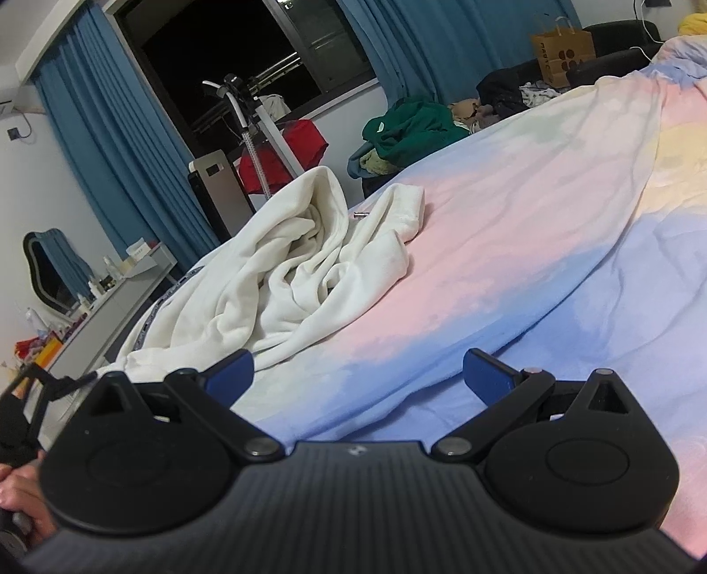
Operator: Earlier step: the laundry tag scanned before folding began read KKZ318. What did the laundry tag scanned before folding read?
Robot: KKZ318
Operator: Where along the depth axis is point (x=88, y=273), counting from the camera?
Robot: 144 centimeters
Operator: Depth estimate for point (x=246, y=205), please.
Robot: 123 centimeters
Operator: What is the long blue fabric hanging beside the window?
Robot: A curtain
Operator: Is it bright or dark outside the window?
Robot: Dark
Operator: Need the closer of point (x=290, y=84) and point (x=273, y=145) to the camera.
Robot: Point (x=273, y=145)
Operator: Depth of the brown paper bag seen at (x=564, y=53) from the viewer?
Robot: 106 centimeters
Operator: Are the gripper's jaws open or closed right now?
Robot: The gripper is open.
